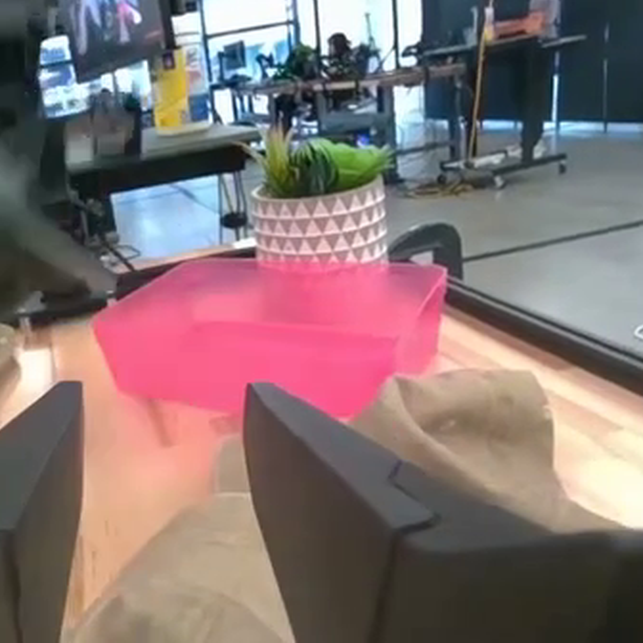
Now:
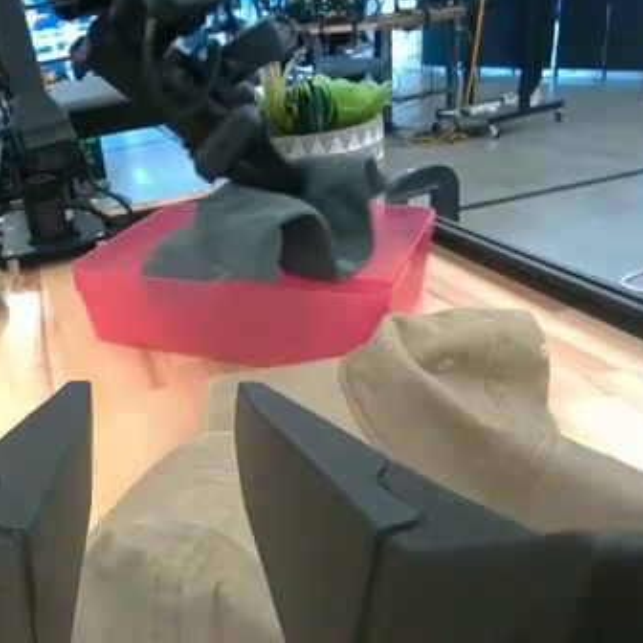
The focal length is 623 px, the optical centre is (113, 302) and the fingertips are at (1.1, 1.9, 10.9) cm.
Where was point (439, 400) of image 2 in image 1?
[441, 463]
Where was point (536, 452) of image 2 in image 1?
[539, 515]
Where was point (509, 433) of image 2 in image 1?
[512, 495]
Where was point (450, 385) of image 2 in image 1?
[452, 447]
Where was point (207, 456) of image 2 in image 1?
[217, 518]
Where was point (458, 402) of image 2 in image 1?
[460, 465]
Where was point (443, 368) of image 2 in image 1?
[445, 429]
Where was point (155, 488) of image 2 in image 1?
[166, 549]
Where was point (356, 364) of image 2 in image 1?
[359, 426]
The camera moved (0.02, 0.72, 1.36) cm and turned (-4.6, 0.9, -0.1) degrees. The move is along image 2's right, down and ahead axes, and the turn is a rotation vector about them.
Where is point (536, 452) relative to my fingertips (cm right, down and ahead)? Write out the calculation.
Match in image 1: (539, 515)
Lens distortion: small
Corrected for the turn = (539, 515) rotated by (4.6, -0.9, 0.1) degrees = (515, 459)
Shift in x = 515 − 536 = -21 px
Pixels from centre = 515 − 113 = 402 px
Depth = (focal length × move right − pixels from centre × move ahead) ÷ shift = (623 × 0.02 − 402 × 1.36) ÷ (-21) = (12.46 − 546.72) ÷ (-21) = -534.26 ÷ (-21) = 25.4 cm
Right of the camera ≈ 17.5 cm
Down from the camera ≈ 6.2 cm
Offset = (right, down, depth) − fingertips = (17.5, 6.2, 25.4) − (1.1, 1.9, 10.9) = (16.4, 4.3, 14.5) cm
Between the fingers? no
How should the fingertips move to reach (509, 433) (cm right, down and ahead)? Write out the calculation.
Match in image 1: (512, 495)
Lens distortion: small
Corrected for the turn = (512, 495) rotated by (4.6, -0.9, 0.1) degrees = (490, 440)
Shift in x = 490 − 509 = -19 px
Pixels from centre = 490 − 113 = 377 px
Depth = (focal length × move right − pixels from centre × move ahead) ÷ shift = (623 × 0.02 − 377 × 1.36) ÷ (-19) = (12.46 − 512.72) ÷ (-19) = -500.26 ÷ (-19) = 26.3 cm
Right of the camera ≈ 16.9 cm
Down from the camera ≈ 5.6 cm
Offset = (right, down, depth) − fingertips = (16.9, 5.6, 26.3) − (1.1, 1.9, 10.9) = (15.8, 3.7, 15.4) cm
Between the fingers? no
